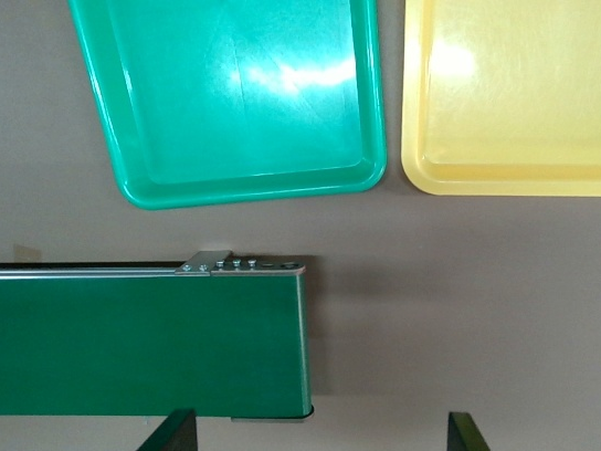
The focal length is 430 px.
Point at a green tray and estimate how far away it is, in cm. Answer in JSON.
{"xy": [242, 100], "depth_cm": 39.2}
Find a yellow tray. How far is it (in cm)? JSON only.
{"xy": [536, 96], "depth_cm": 38.1}
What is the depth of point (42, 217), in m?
0.438
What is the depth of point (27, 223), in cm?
44.1
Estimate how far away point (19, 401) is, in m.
0.427
